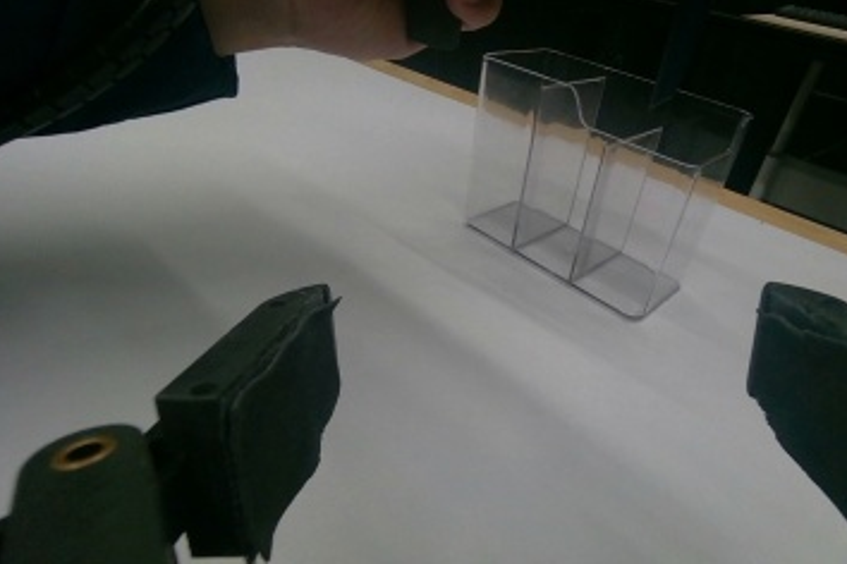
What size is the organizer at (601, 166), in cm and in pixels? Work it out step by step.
Actual size ≈ 13.1 cm
Opposite edges: (476, 130), (705, 221)
Apparent size = √((705 - 476)² + (221 - 130)²) = 246 px
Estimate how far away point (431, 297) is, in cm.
26.1
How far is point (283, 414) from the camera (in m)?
0.073
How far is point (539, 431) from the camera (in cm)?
20.2
